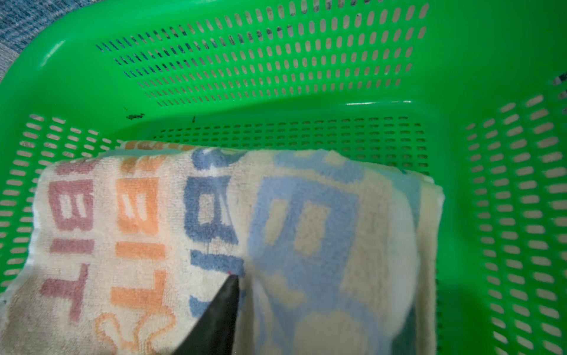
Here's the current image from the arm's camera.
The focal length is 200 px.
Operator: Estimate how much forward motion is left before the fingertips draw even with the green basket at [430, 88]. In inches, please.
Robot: 4.0 in
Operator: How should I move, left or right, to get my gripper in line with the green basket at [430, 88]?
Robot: right
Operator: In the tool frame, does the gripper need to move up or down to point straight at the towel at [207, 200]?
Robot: up
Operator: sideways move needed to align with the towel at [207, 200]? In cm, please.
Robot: left by 4.0 cm
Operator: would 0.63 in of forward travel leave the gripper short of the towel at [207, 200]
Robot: yes
